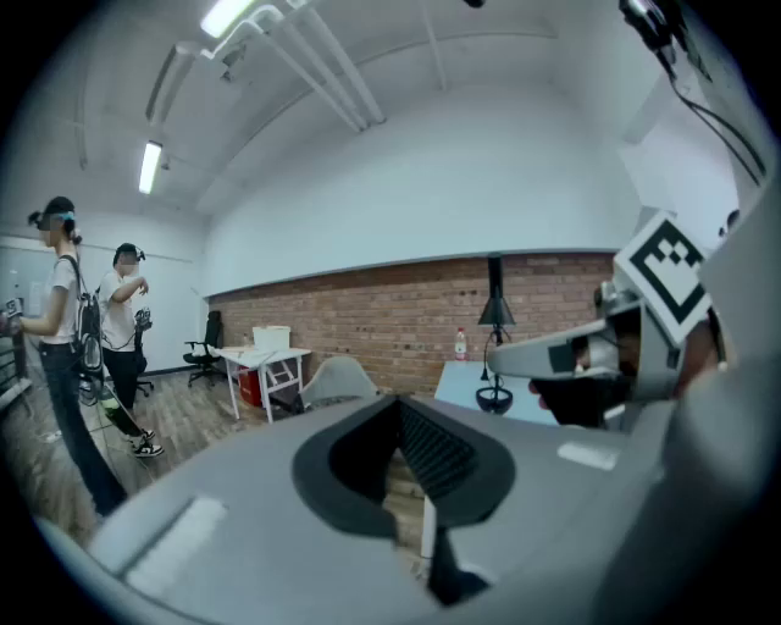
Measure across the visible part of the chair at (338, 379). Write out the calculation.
Actual size: about 40.9 cm
Endpoints: (305, 386), (367, 374)
Apparent size = sqrt((367 - 305)^2 + (386 - 374)^2) = 63 px
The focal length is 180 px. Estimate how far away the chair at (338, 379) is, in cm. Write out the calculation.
Distance = focal length * actual size / apparent size = 180 * 40.9 / 63 = 116.9 cm
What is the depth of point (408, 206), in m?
1.141
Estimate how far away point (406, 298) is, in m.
1.287
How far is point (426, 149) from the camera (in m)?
1.082
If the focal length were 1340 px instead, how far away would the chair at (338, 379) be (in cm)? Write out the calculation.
Distance = focal length * actual size / apparent size = 1340 * 40.9 / 63 = 869.9 cm
